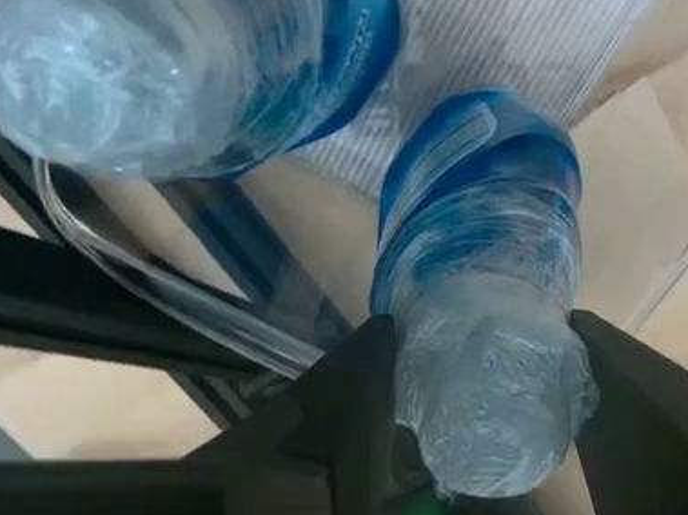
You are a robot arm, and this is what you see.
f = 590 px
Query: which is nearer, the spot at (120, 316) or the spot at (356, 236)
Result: spot at (120, 316)
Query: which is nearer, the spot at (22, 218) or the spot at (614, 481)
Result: spot at (614, 481)
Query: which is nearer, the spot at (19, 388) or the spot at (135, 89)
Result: spot at (135, 89)
